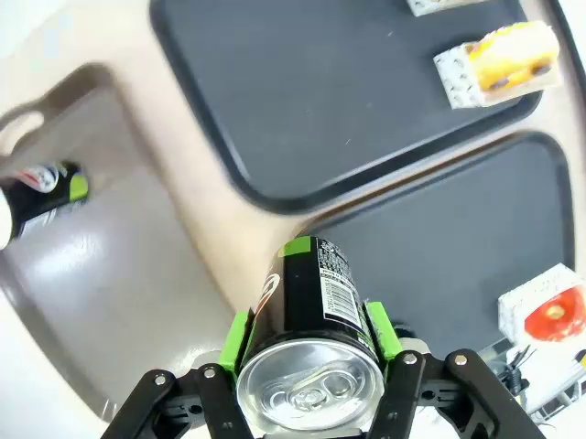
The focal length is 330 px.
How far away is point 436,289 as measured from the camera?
0.33m

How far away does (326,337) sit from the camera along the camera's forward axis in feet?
0.33

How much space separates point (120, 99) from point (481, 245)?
1.260 feet

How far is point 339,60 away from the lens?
0.25m

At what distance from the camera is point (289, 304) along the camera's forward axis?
0.12 meters

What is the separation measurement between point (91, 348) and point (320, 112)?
380 mm

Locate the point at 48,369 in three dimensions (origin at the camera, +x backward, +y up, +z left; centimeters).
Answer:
(-36.1, -19.9, 37.3)

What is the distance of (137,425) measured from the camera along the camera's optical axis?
74 mm

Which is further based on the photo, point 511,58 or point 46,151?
point 46,151

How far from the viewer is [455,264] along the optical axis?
32.1 cm

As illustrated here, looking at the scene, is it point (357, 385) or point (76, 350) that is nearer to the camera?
point (357, 385)

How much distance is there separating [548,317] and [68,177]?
1.645ft

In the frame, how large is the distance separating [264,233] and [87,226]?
0.603ft

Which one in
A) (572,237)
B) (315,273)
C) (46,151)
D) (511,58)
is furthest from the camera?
(572,237)

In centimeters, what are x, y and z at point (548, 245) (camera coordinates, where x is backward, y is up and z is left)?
(-32.0, -1.1, -30.1)

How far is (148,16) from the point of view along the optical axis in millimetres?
225

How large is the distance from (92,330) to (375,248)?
339 millimetres

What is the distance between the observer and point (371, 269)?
0.32 m

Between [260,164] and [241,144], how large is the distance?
0.02 m

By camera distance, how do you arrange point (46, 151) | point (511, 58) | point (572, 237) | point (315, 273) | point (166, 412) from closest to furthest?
point (166, 412) → point (315, 273) → point (511, 58) → point (46, 151) → point (572, 237)

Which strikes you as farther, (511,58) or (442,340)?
(442,340)

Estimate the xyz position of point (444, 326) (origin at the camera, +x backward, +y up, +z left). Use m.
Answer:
(-0.348, -0.105, -0.167)

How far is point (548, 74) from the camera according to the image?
197 millimetres
